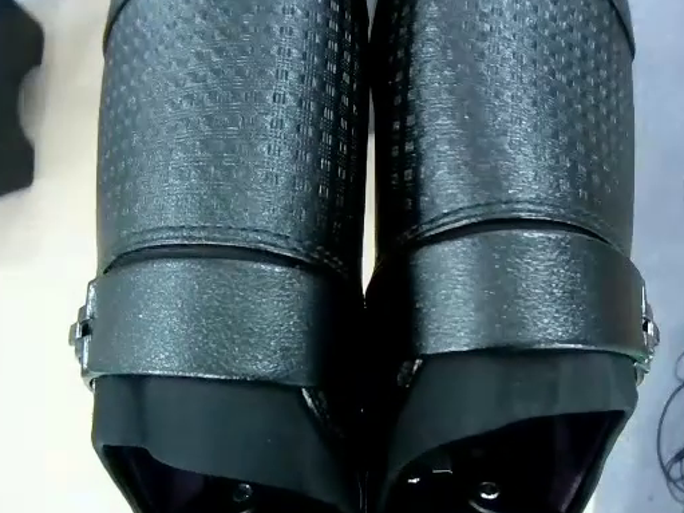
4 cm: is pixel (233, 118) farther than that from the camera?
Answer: Yes
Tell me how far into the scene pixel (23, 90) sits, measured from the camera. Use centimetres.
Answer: About 37.8 cm
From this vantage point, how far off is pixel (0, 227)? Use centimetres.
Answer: About 37.8 cm
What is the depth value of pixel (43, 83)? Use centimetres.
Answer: About 37.8 cm
